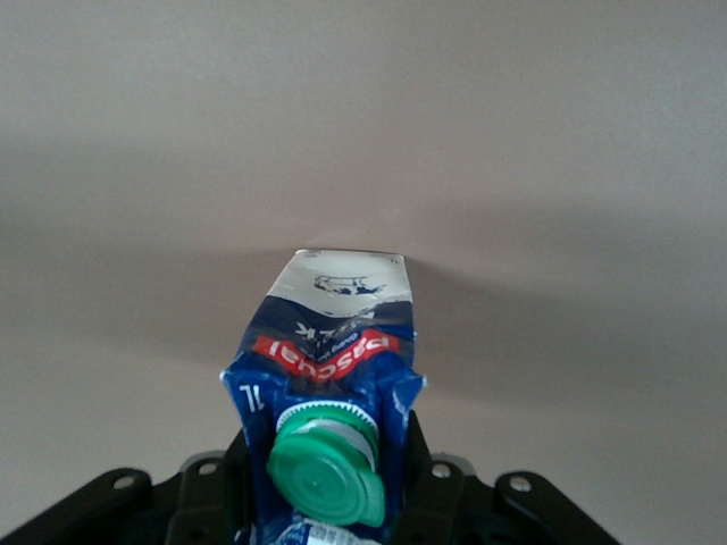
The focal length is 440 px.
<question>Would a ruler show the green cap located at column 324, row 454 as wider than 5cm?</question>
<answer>No</answer>
